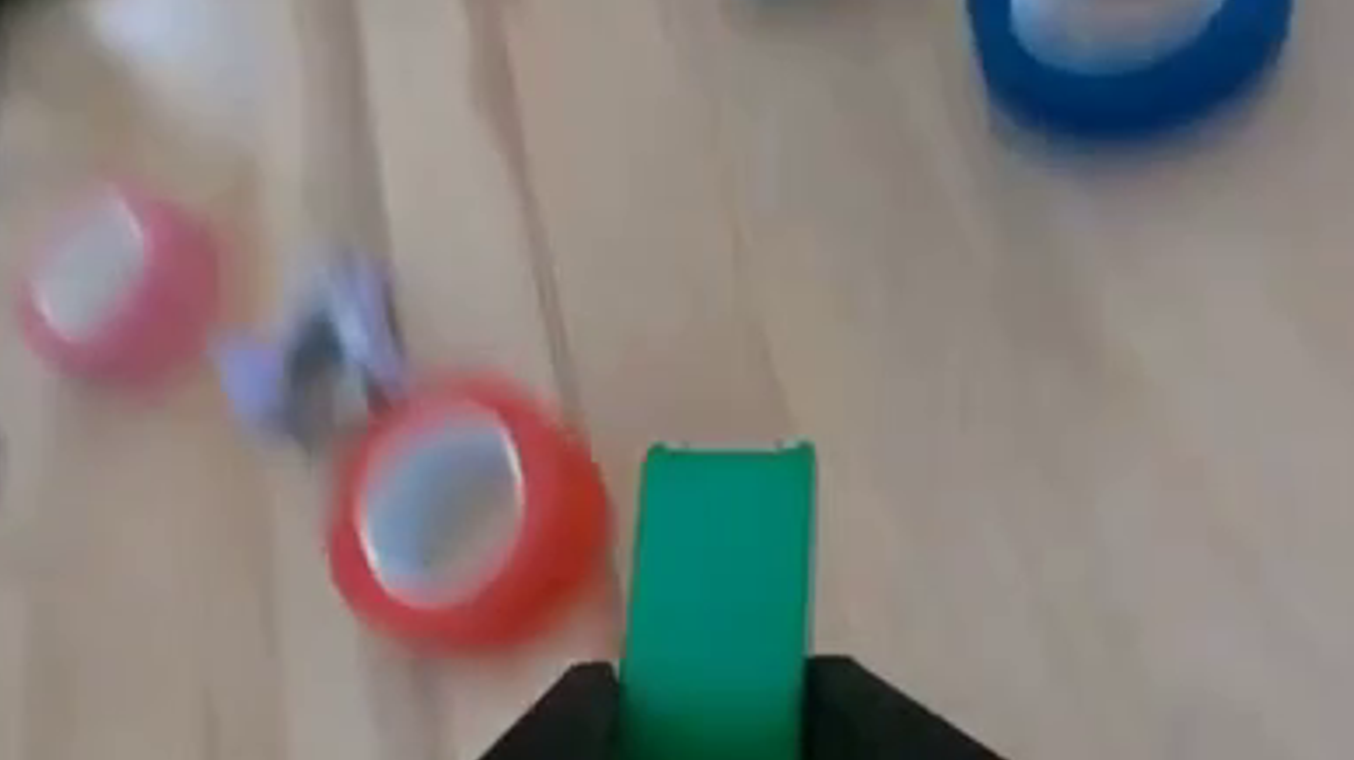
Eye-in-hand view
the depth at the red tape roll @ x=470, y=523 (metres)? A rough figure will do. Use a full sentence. Looking through the camera, the red tape roll @ x=470, y=523 is about 0.26 m away.
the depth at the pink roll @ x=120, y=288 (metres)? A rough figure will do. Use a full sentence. Looking through the camera, the pink roll @ x=120, y=288 is about 0.33 m away.
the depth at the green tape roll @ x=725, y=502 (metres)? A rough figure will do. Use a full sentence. Looking through the camera, the green tape roll @ x=725, y=502 is about 0.11 m away.
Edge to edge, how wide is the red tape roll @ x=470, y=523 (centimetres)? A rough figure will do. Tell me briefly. The red tape roll @ x=470, y=523 is roughly 6 cm across.
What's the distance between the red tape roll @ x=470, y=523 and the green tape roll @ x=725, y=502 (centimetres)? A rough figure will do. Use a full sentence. The straight-line distance between the red tape roll @ x=470, y=523 and the green tape roll @ x=725, y=502 is 15 cm.
